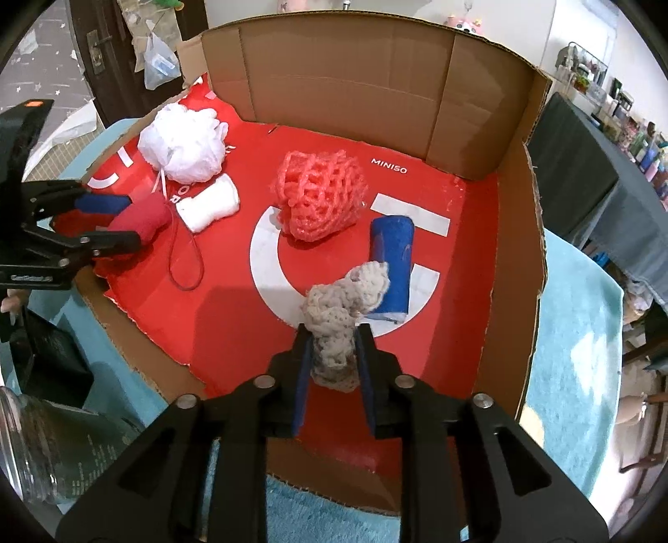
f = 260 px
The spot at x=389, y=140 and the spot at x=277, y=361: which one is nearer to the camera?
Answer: The spot at x=277, y=361
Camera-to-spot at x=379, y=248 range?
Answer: 17cm
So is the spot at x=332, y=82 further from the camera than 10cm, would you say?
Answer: Yes
